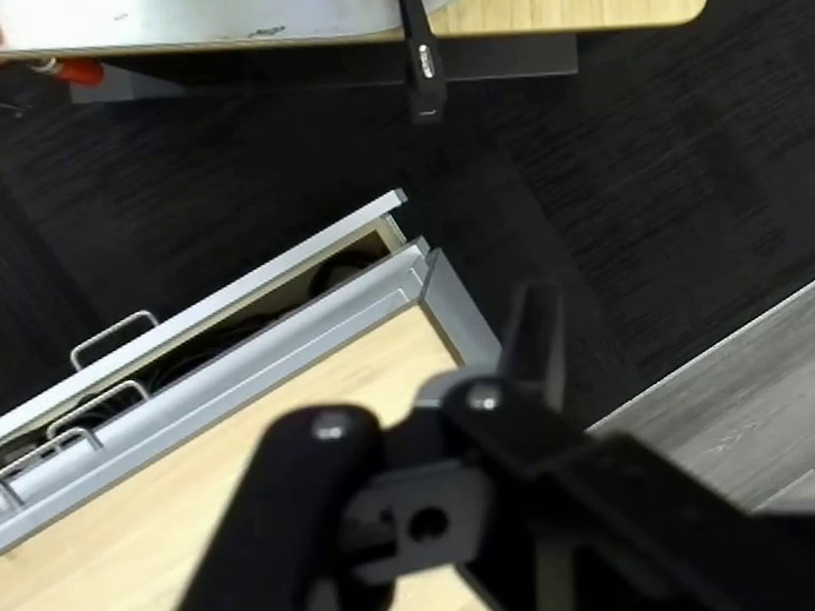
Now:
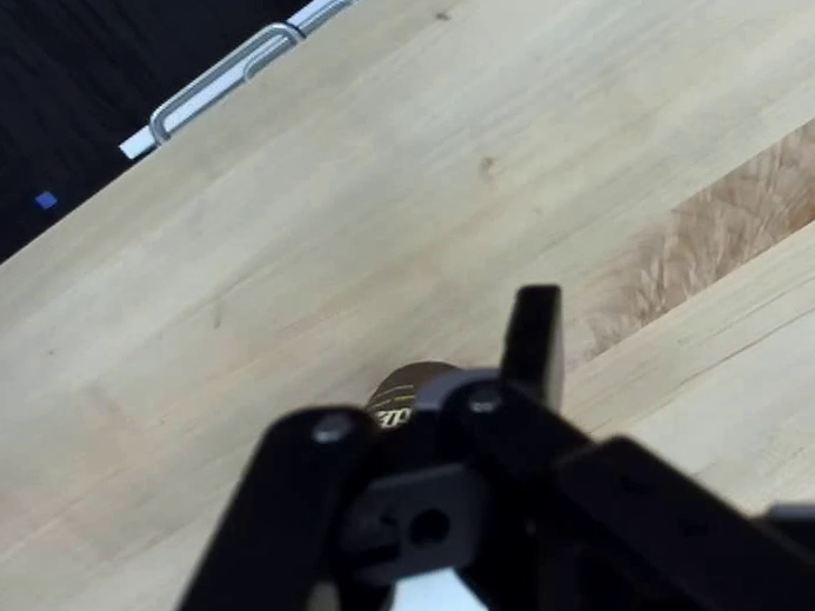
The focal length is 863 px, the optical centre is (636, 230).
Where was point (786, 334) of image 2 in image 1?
out of view
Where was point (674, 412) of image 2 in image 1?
out of view
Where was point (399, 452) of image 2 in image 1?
on the gripper
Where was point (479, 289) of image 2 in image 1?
out of view
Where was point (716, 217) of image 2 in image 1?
out of view
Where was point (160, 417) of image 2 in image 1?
out of view
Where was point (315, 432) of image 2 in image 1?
on the gripper
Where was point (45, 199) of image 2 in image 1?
out of view
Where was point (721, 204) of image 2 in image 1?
out of view
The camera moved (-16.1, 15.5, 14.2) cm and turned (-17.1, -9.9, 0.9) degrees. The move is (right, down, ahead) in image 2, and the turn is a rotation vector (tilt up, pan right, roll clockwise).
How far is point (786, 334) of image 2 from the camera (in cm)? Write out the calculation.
Match in image 1: out of view, so can't triangulate
Depth by eye ≈ 42.2 cm
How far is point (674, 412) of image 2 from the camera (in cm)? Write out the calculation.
Match in image 1: out of view, so can't triangulate
Depth by eye ≈ 43.4 cm
